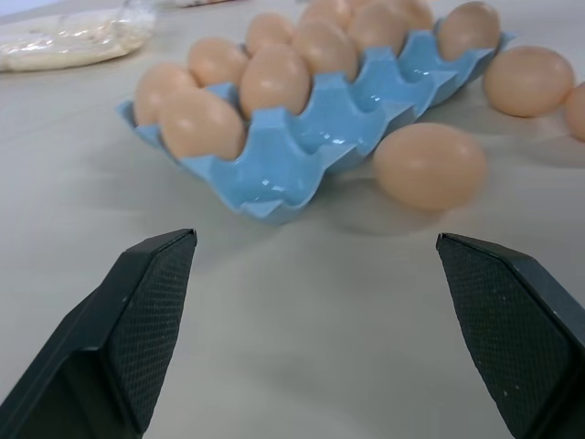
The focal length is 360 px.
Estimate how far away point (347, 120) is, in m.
0.197
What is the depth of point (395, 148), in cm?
16.4
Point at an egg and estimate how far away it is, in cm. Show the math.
Pixel: (528, 80)
Endpoints: (528, 46), (528, 116)
Size in the image = 116 - 46 = 70 px
Real size ≈ 4.1 cm
Depth = focal length × real size / size in the image = 360 × 4.1 / 70 = 21.1 cm
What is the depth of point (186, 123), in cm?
17.3
